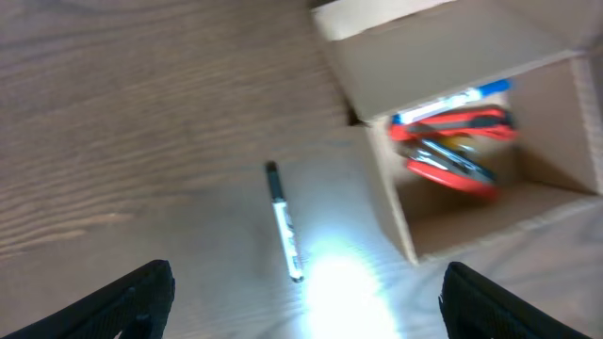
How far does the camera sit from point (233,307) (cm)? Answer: ~38.1 centimeters.
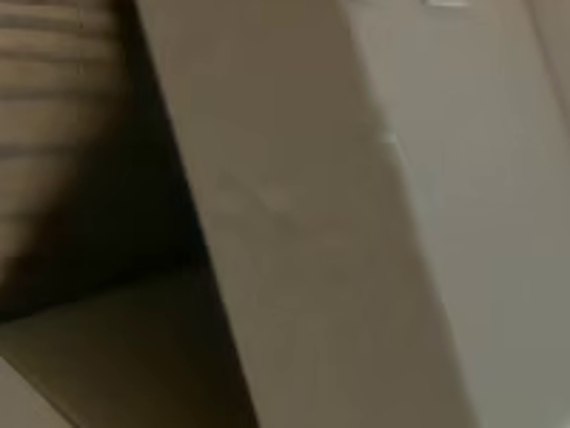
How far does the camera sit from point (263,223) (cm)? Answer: ~14.9 centimeters.
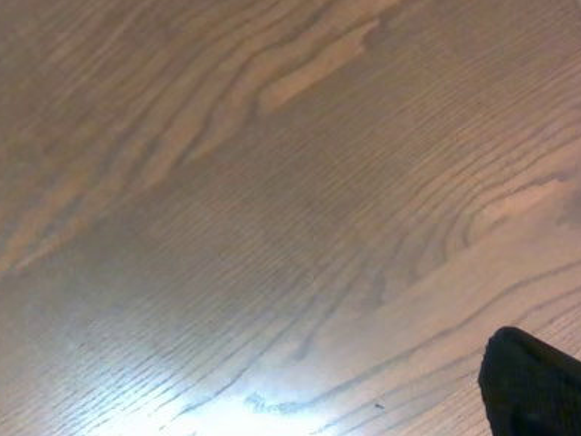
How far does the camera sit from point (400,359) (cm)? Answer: ~41.1 centimeters.
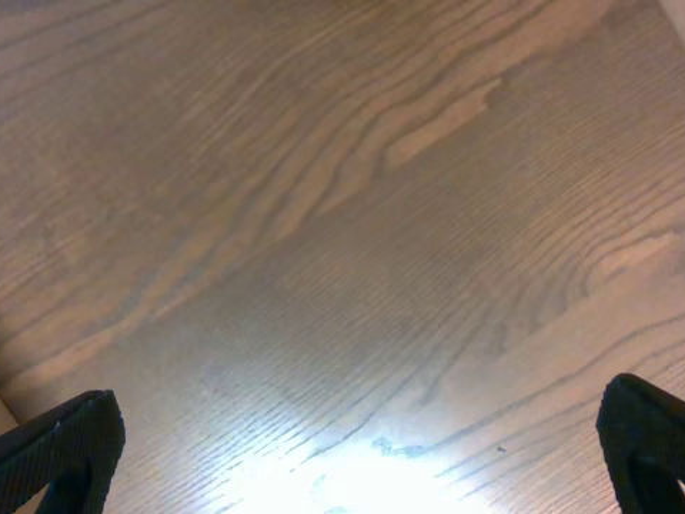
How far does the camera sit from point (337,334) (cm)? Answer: ~37.6 centimeters.
